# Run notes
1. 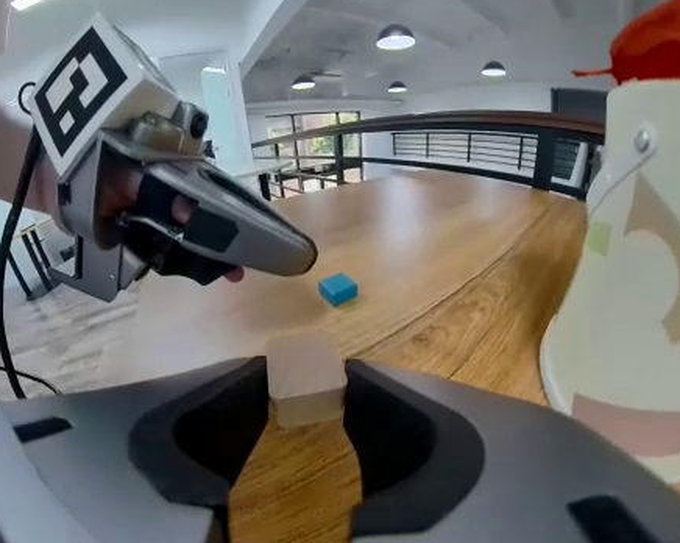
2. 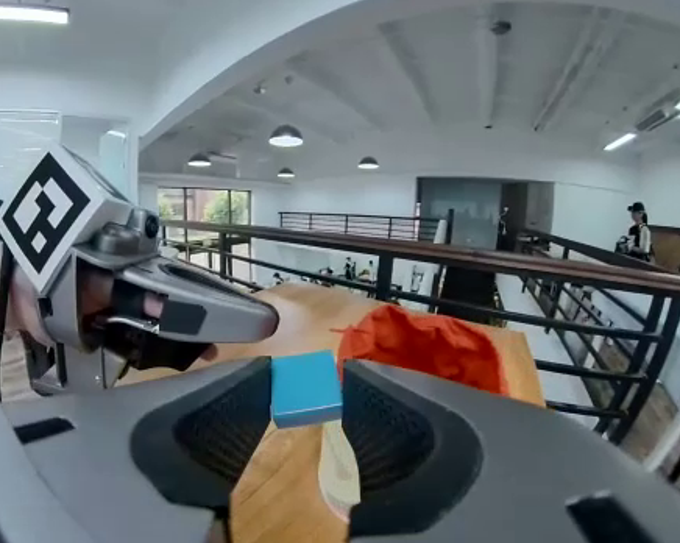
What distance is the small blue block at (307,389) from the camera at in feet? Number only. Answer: 0.4
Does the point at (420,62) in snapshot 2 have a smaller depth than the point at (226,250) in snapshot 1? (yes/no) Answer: No
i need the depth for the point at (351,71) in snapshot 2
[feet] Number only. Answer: 10.9
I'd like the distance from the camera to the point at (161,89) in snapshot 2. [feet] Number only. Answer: 6.1
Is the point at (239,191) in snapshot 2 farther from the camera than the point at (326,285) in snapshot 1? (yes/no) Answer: Yes
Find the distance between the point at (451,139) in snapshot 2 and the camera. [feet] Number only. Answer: 17.9
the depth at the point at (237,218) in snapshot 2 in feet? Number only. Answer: 26.4
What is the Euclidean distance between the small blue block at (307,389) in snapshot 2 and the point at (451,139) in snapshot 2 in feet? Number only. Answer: 23.2
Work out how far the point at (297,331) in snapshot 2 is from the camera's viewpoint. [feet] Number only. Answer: 2.4
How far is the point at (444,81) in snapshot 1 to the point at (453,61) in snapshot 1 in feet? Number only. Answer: 1.9
